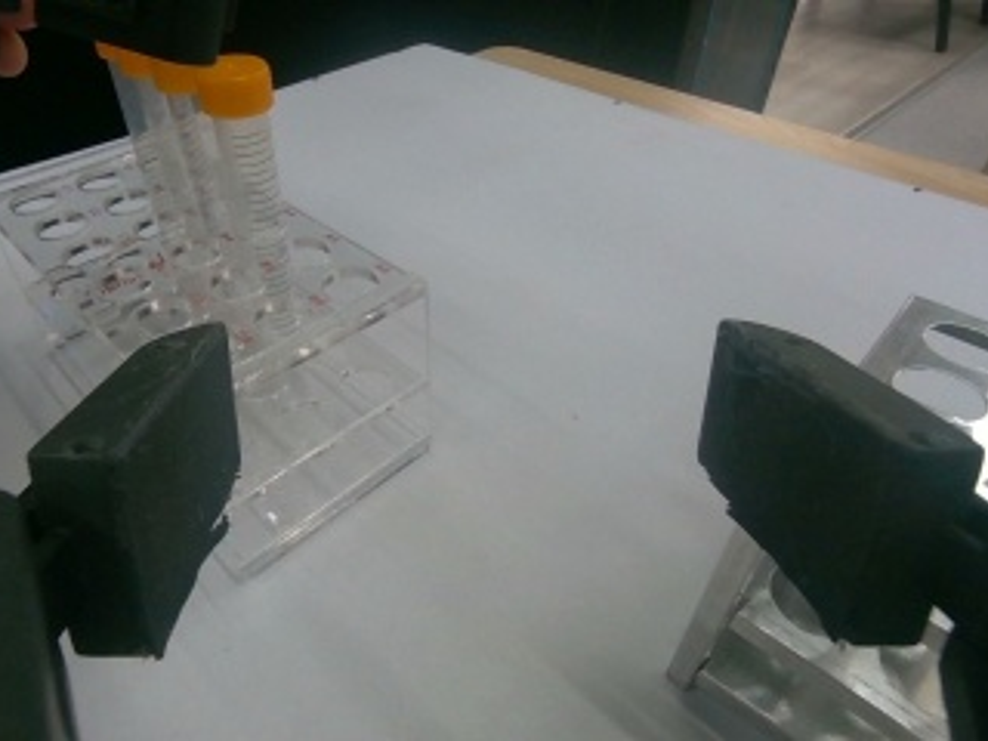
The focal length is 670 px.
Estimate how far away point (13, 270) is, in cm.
32.8
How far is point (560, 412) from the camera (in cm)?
25.3
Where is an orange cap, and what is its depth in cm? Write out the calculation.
Pixel: (233, 84)
Edge pixels: (199, 87), (270, 87)
Apparent span = 270 − 199 = 71 px
True span ≈ 1.9 cm
Distance from the camera = focal length × true span ÷ apparent span = 670 × 1.9 ÷ 71 = 17.9 cm
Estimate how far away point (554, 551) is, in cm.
20.9
